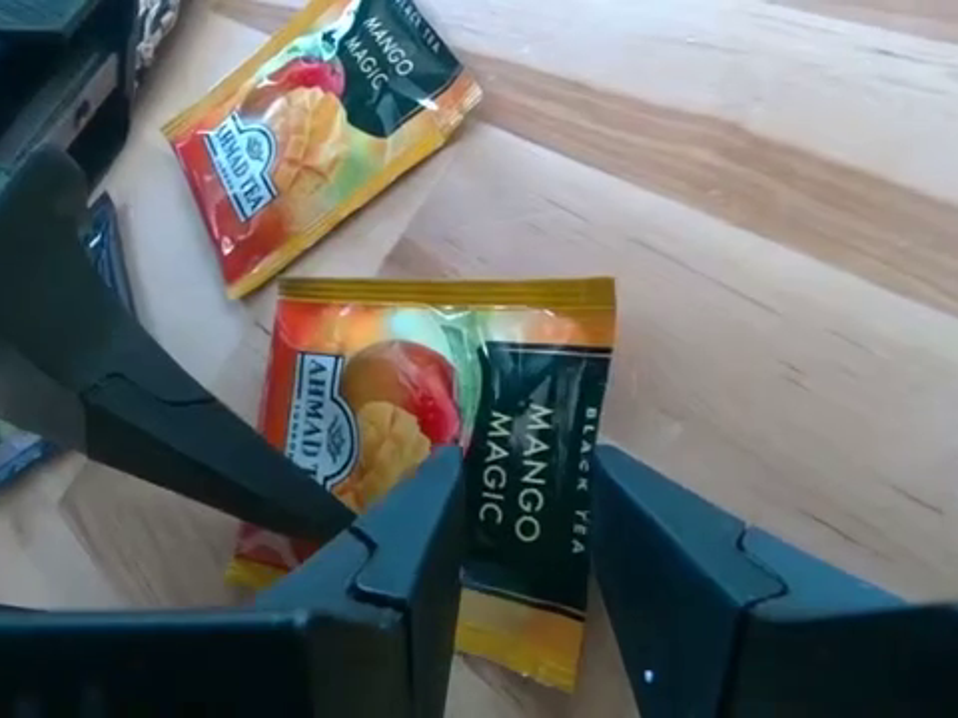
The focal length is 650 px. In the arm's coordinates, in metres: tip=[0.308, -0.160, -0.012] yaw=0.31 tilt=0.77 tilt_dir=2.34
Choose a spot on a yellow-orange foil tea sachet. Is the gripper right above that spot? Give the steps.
Yellow-orange foil tea sachet: pixel (416, 365)
Where the gripper would land: (542, 475)
Offset right in the picture ≈ -0.024 m
Offset up in the picture ≈ 0.022 m
Picture right, in the arm's axes = (cos(yaw), sin(yaw)) = (cos(0.31), sin(0.31)) = (0.952, 0.305)
Picture up, in the arm's axes = (-sin(yaw), cos(yaw)) = (-0.305, 0.952)
Move = offset right · picture right + offset up · picture up = -0.024 · (0.952, 0.305) + 0.022 · (-0.305, 0.952) = (-0.030, 0.014) m
Goal = tip + move = (0.308, -0.160) + (-0.030, 0.014) = (0.278, -0.146) m
Length of the move = √((-0.030)² + 0.014²) = 0.033 m
Lined up (within 0.02 m)? 0.033 ≥ 0.02, so no
